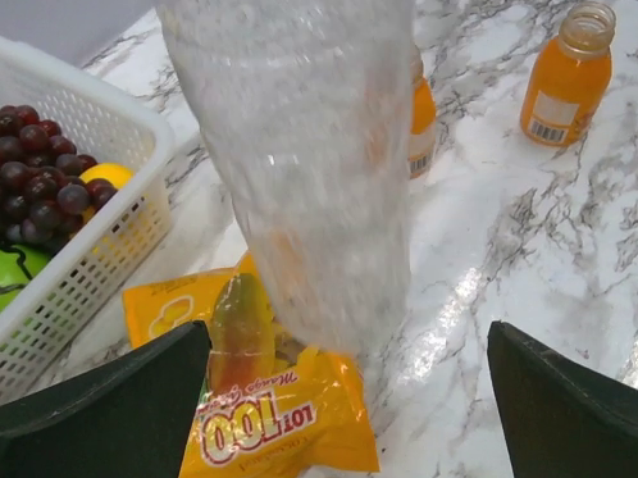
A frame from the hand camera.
If someone viewed this photo upside down, would the snack pouch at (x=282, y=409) look lower than the bottle at (x=570, y=78) to them? -> no
Which direction, right or left, is a sideways-moving arm going if it passes over the snack pouch before the bottle at (x=570, y=78)? -> right
If a tag for the gripper must sit beside it facing away from the snack pouch, should it go on the gripper's left or right side? -> right
If only the right half of the picture were kept, would the bottle at (x=570, y=78) be cropped out? -> no
